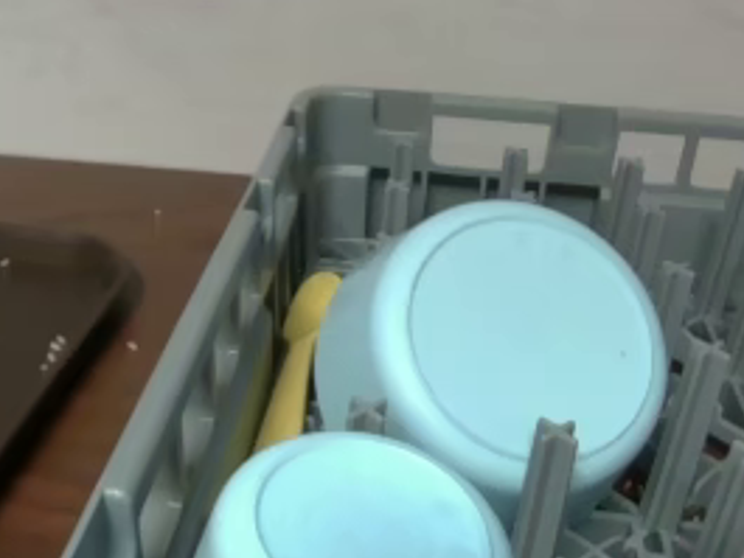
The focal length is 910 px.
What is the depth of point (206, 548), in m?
0.163
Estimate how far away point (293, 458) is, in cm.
18.0
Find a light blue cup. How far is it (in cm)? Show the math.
Position in the image: (492, 332)
Opposite edges: (355, 272), (649, 431)
Size in pixels = √((649 − 355)² + (431 − 272)²) = 334 px
True size ≈ 10.6 cm
Depth = focal length × true size ÷ size in pixels = 910 × 10.6 ÷ 334 = 28.9 cm
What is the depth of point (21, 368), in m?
0.418
